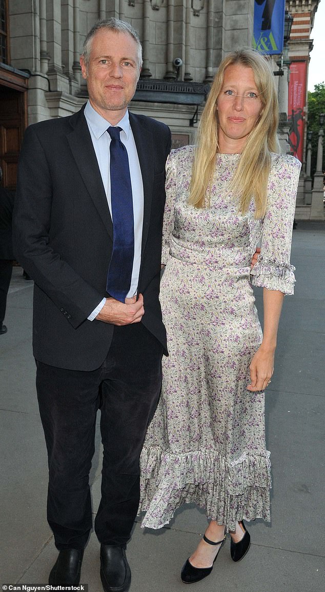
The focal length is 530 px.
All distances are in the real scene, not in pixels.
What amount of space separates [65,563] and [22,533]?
527 mm

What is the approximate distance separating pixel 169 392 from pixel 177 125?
13182 millimetres

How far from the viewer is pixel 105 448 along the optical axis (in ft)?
8.08

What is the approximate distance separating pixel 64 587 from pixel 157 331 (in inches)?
48.4

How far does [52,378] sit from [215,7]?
15113 millimetres

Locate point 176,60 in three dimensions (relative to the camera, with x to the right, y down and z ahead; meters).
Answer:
(0.37, -6.33, 14.38)

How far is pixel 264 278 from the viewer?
7.30ft

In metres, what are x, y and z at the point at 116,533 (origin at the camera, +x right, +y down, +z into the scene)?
(-0.22, 1.11, 2.51)

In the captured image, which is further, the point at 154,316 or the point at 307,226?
the point at 307,226

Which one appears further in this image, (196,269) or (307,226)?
(307,226)

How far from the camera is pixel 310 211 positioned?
1336 inches

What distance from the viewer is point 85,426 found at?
7.52ft

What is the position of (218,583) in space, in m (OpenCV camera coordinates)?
(0.27, 1.36, 2.53)

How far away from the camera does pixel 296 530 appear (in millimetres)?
2893

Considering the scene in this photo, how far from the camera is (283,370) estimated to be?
5.48 meters

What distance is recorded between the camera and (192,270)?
2318 millimetres

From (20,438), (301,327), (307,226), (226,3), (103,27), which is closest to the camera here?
(103,27)

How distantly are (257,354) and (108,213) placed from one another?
89 centimetres

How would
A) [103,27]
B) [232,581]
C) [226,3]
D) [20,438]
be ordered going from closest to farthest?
[103,27]
[232,581]
[20,438]
[226,3]

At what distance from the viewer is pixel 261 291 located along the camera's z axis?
9.65 metres

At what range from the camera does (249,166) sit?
2219 millimetres

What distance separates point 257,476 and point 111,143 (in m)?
1.68
